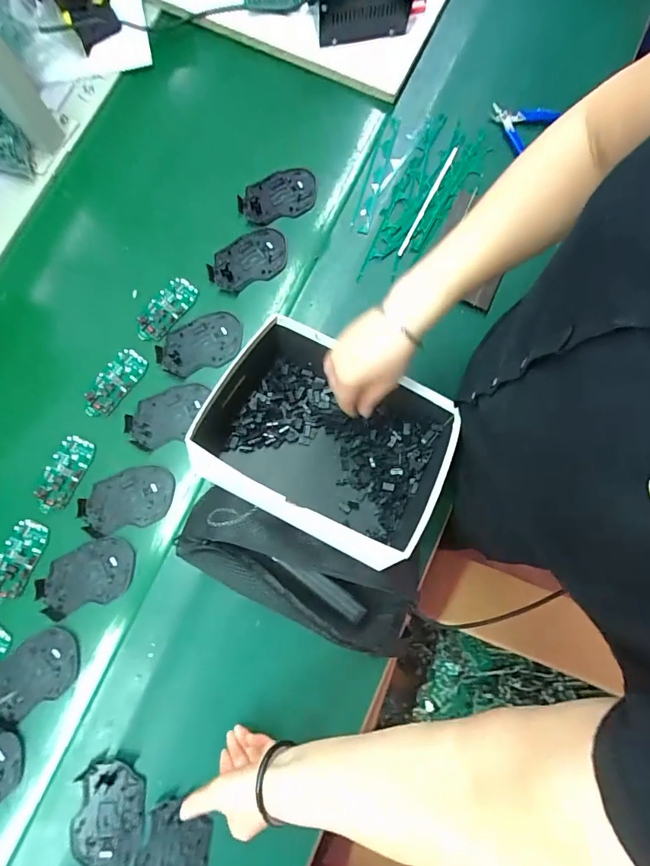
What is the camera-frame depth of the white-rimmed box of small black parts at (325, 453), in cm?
50.4
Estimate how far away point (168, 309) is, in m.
0.578
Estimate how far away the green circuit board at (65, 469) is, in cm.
54.1
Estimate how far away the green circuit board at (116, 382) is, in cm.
56.4
